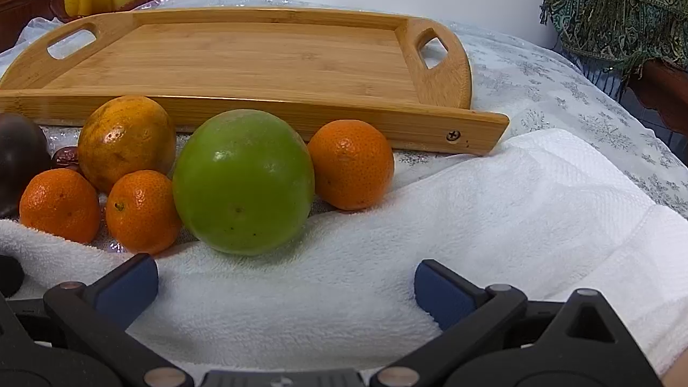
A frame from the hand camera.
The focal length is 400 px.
How far is the bamboo tray at (313, 68) located from the green fruit at (244, 175)? Use inches.
Answer: Approx. 7.2 inches
What width must the gripper clear to close on the green fruit at (244, 175)? Use inches.
Answer: Approx. 2.1 inches
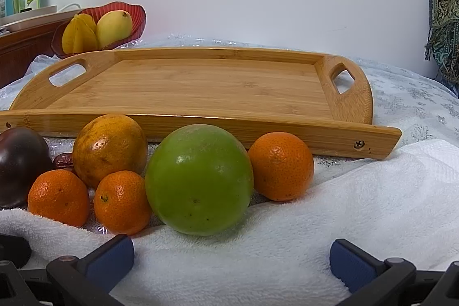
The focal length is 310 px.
How far is the dark purple fruit at (11, 163) located from the bamboo tray at (248, 92)? Use inches.
Answer: Approx. 8.9 inches
What width must the gripper clear to close on the green apple at (200, 175)? Use inches.
Answer: Approx. 2.1 inches
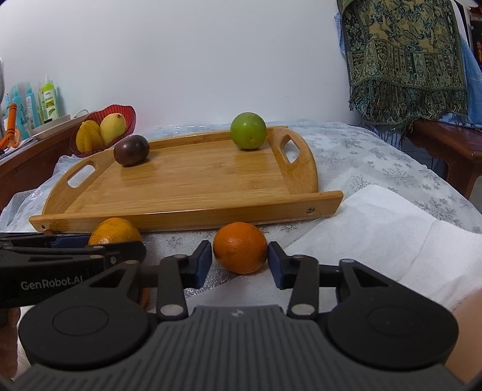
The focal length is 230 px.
How far is the green fruit at (248, 127) located from the white towel at (377, 228)? Use inches.
Answer: Approx. 8.9 inches
